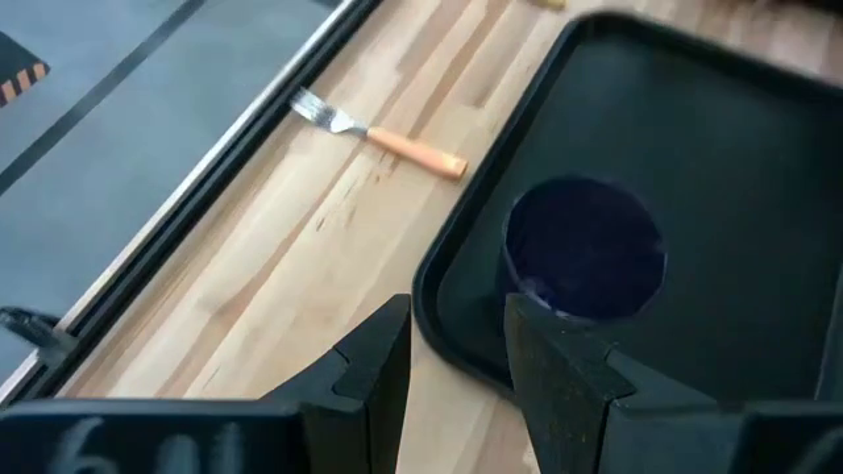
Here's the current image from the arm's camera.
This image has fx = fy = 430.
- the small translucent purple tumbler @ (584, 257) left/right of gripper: right
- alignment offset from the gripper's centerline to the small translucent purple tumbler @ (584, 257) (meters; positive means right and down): [0.09, 0.05]
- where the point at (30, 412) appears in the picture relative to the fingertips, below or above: below
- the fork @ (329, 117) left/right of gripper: left
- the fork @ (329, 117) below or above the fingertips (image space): above
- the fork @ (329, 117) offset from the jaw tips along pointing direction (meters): 0.38
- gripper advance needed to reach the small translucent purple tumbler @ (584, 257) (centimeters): 15
